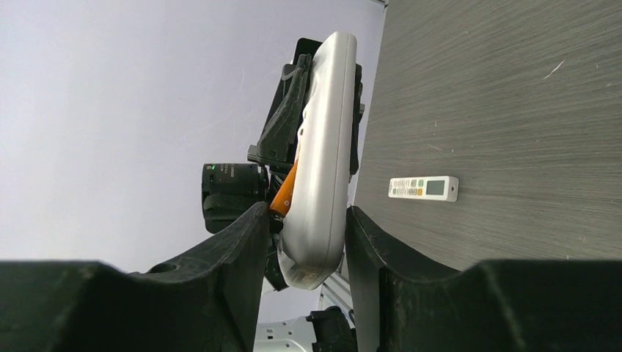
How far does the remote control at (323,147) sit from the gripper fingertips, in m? 0.035 meters.
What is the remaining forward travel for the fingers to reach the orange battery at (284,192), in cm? 0.6 centimeters.
